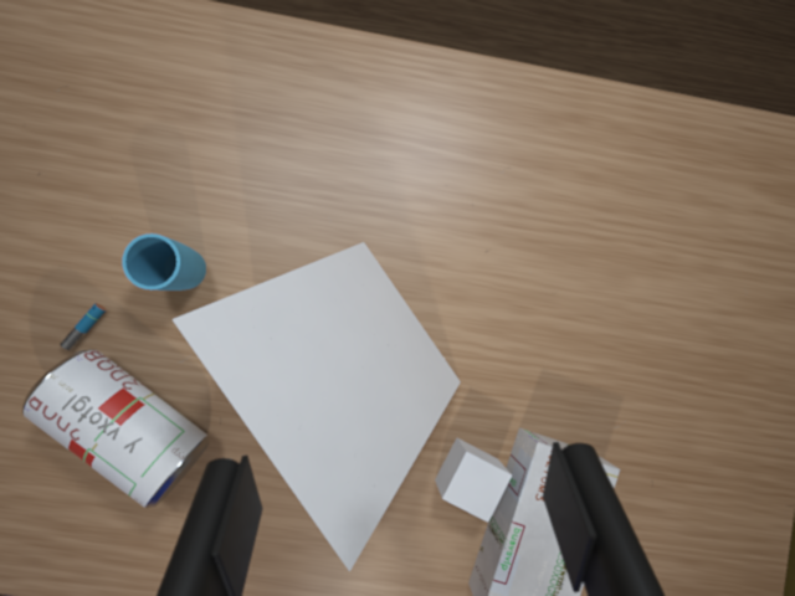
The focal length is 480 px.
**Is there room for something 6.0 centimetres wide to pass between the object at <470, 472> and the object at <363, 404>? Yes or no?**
no

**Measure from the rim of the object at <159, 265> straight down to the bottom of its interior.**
6.2 centimetres

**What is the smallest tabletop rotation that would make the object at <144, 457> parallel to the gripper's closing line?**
41 deg

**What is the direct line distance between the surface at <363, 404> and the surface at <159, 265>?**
22.2 centimetres

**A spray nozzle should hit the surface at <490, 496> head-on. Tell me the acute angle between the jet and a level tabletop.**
90 deg

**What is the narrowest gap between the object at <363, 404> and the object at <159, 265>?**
5.3 centimetres

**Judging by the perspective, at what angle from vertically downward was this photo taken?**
4 deg

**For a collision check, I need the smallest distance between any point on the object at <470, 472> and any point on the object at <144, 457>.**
19.4 centimetres

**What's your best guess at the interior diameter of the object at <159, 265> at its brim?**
3.6 centimetres

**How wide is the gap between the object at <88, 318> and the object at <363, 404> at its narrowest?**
12.6 centimetres

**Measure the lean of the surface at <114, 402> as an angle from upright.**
46 deg

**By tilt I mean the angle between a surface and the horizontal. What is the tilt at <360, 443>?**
59 deg

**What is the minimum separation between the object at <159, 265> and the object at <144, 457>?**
6.9 centimetres

